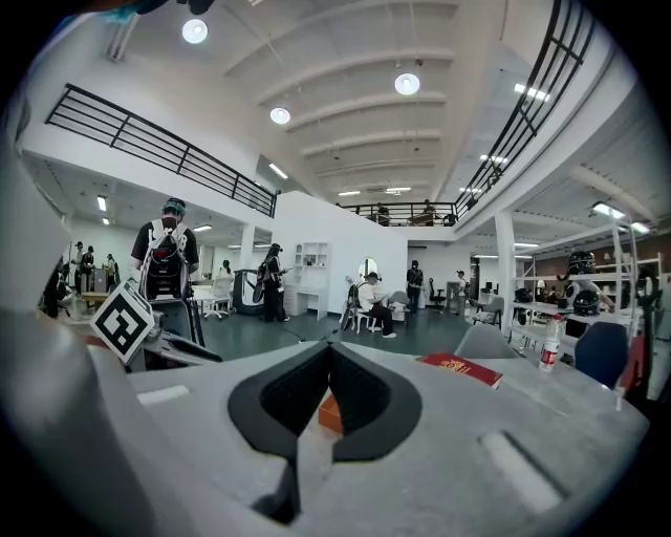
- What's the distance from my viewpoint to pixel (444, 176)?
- 4.85 meters
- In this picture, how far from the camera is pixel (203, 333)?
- 2.01 meters
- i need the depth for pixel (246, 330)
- 2.45 meters
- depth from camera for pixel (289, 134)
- 5.04 meters
